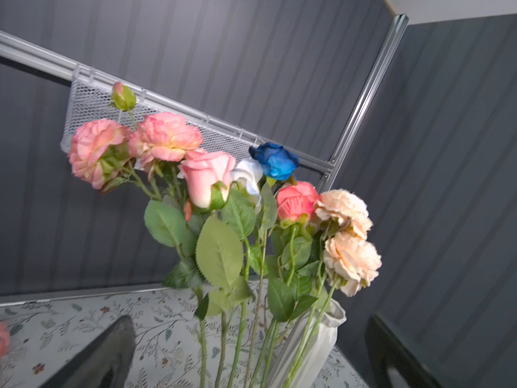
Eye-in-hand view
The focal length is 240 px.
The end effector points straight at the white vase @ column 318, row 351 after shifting 13.5 cm to the right and 36.7 cm down.
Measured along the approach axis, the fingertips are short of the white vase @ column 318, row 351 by 21.4 cm.
